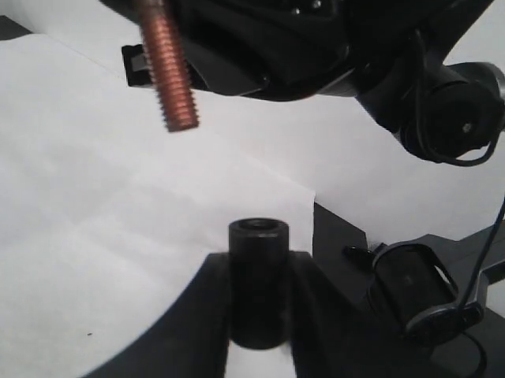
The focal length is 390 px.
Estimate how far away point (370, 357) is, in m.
0.065
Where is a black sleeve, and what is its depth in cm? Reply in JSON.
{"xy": [259, 283], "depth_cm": 10.5}
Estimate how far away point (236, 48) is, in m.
0.163
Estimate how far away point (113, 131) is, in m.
0.560
